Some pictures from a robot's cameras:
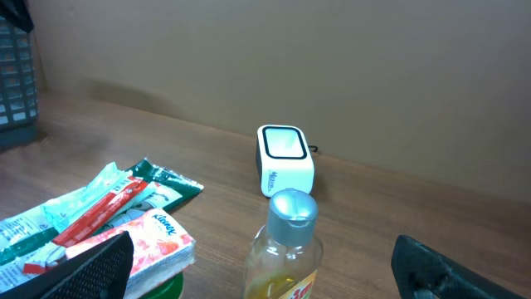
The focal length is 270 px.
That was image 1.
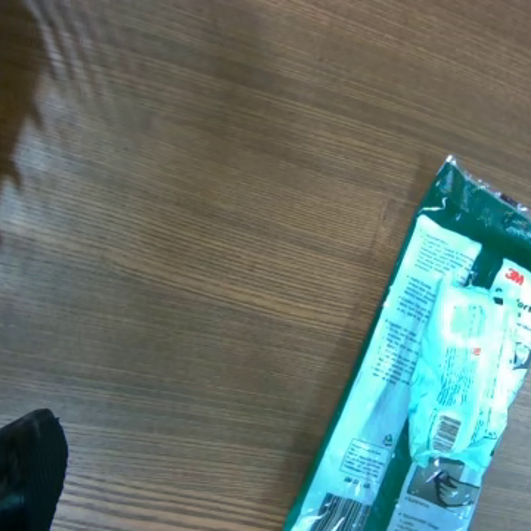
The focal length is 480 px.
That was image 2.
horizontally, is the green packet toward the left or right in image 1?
left
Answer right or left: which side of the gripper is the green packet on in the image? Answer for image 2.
right
